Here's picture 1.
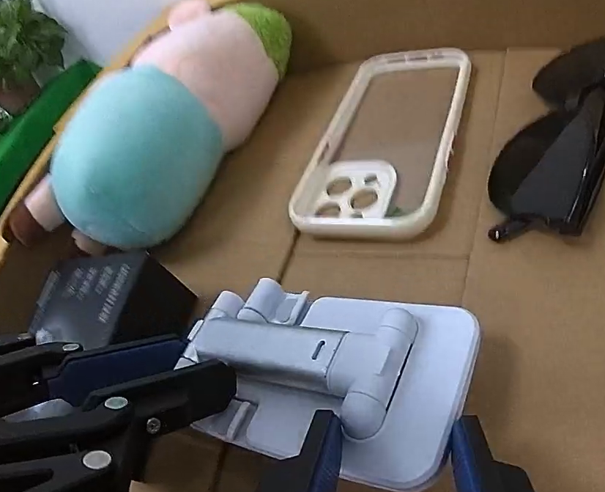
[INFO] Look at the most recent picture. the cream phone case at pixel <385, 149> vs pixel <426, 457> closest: pixel <426, 457>
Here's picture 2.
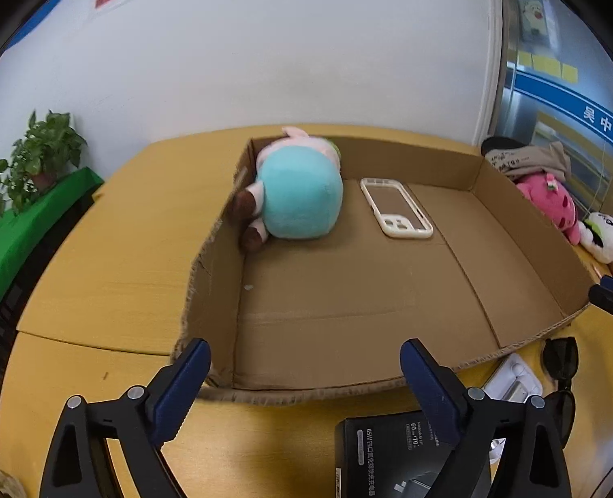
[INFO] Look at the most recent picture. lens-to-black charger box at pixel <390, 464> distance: 3.6 in
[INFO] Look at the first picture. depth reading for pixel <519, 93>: 8.8 in
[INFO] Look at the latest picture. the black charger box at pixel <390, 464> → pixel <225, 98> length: 36.2 in
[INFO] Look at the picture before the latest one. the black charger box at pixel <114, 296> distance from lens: 7.7 in
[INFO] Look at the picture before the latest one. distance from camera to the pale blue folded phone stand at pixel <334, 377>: 5.1 in
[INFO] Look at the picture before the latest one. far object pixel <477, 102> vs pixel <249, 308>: pixel <477, 102>
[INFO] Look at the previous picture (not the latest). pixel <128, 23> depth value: 36.9 in
